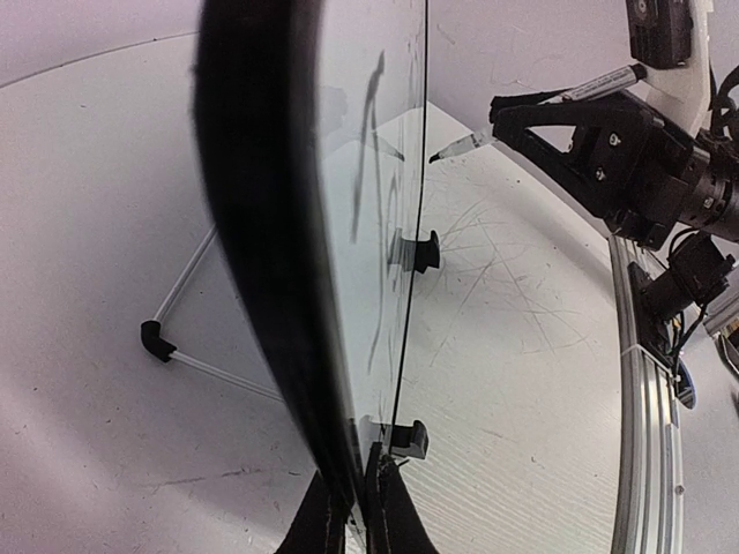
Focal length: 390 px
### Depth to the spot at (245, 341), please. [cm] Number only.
22.4

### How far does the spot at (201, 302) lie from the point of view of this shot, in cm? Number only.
22.8

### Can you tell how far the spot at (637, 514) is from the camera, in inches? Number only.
9.2

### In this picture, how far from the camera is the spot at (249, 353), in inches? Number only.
8.7

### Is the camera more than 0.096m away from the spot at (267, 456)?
yep

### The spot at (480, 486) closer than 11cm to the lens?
nope

